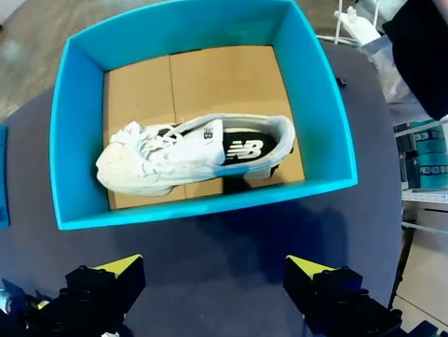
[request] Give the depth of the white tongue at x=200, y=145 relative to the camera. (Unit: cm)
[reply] The depth is 21.1 centimetres.
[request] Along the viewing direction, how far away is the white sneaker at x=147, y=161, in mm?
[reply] It's about 238 millimetres away.
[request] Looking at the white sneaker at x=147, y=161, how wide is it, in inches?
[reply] Somewhere near 2.9 inches.
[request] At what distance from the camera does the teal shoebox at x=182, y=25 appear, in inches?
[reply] Estimated at 9.5 inches.
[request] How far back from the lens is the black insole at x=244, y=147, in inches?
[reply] 10.8 inches.
